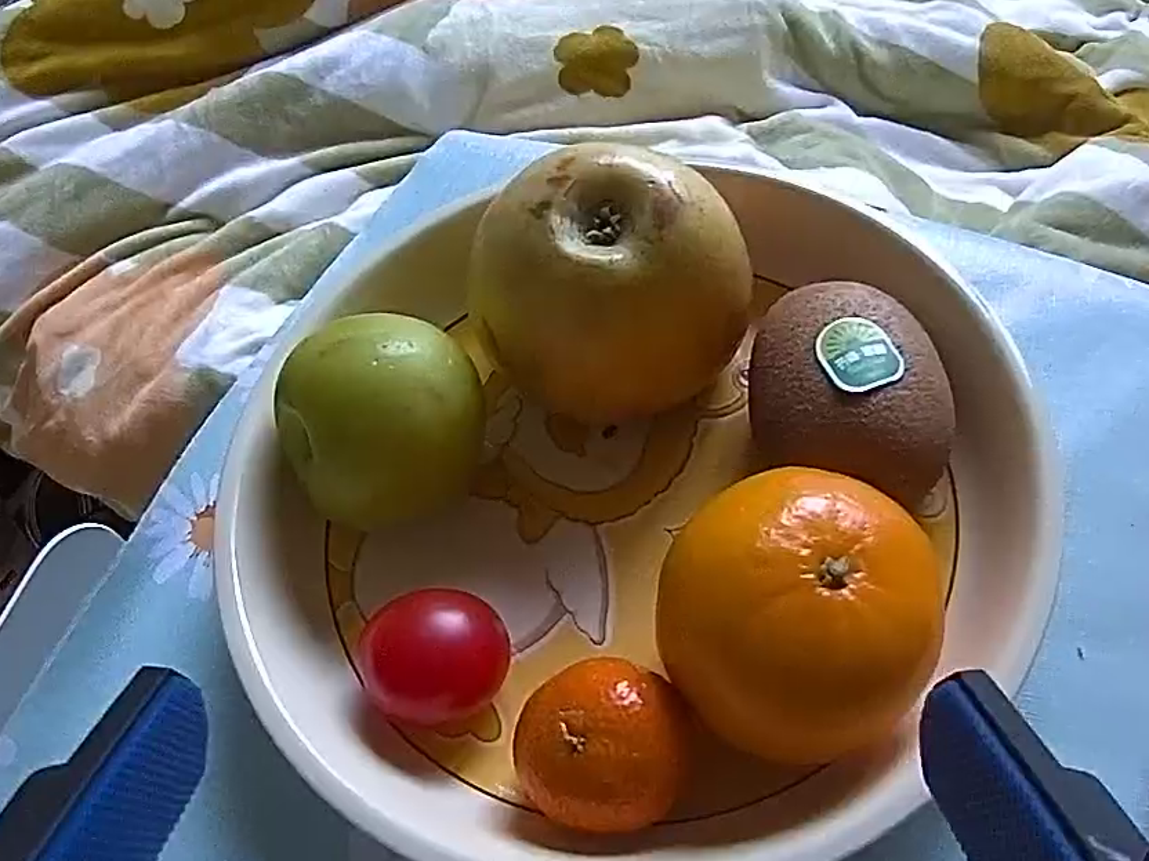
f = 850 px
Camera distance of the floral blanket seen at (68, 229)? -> 62 cm
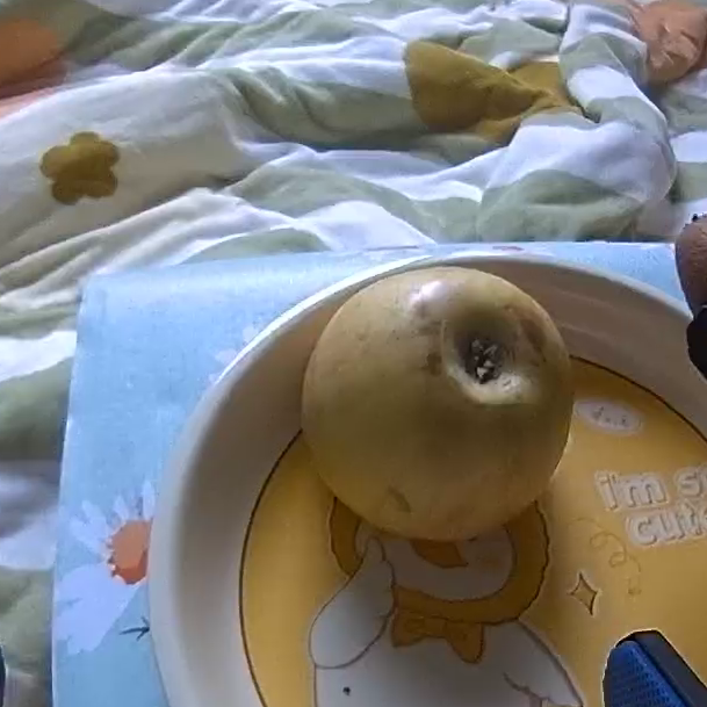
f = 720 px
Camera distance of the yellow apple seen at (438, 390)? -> 16 cm
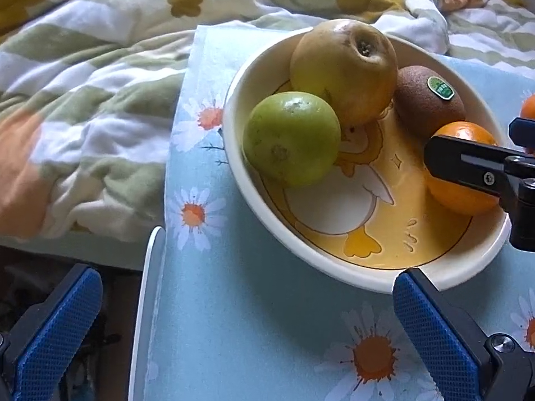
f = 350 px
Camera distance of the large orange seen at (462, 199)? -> 17 cm
